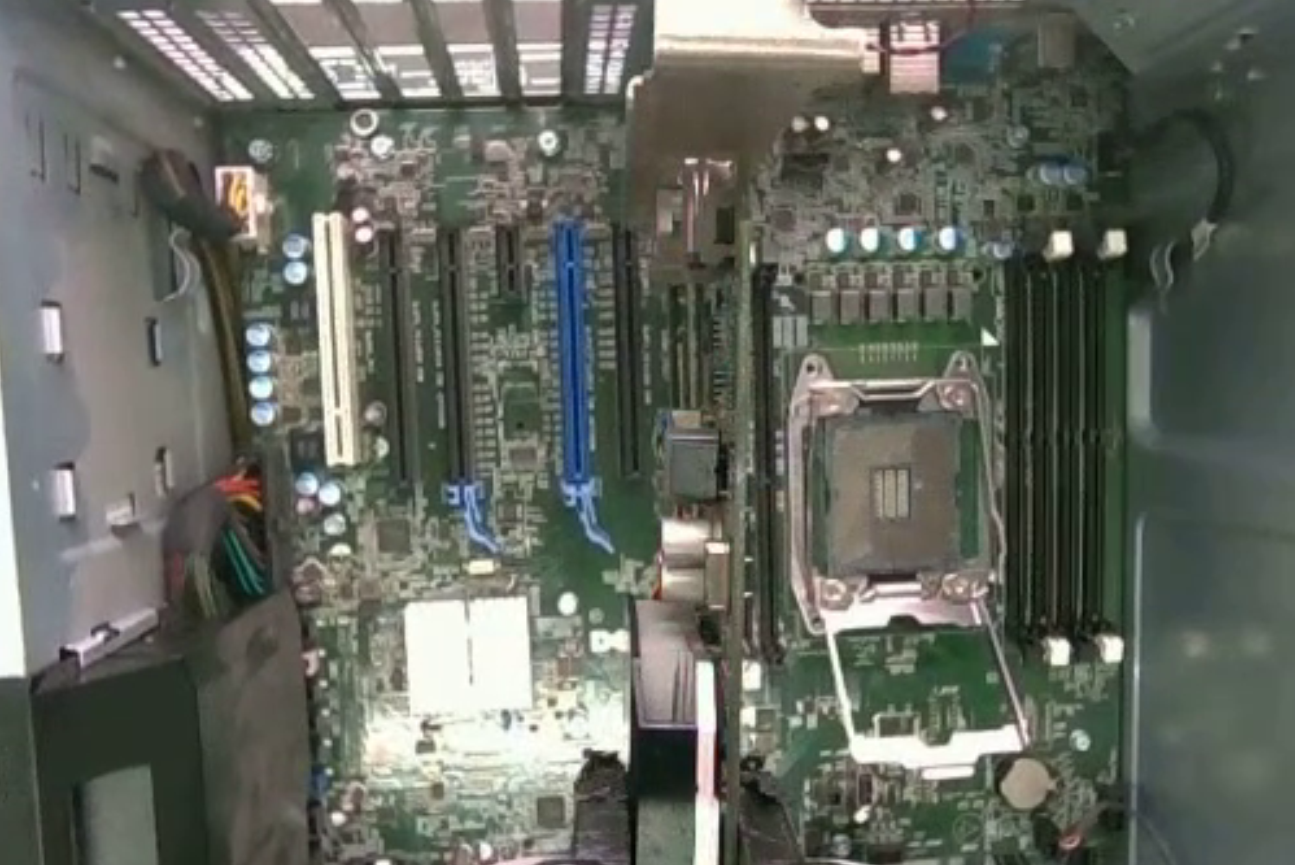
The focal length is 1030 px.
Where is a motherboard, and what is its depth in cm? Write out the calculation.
Location: (489, 377)
Edge pixels: (271, 509), (1117, 452)
Size in the image = √((1117 - 271)² + (509 - 452)²) = 848 px
True size ≈ 30.9 cm
Distance = focal length × true size / size in the image = 1030 × 30.9 / 848 = 37.5 cm
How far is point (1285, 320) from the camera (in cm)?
29.4
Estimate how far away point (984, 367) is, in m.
0.378
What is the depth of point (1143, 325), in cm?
37.3
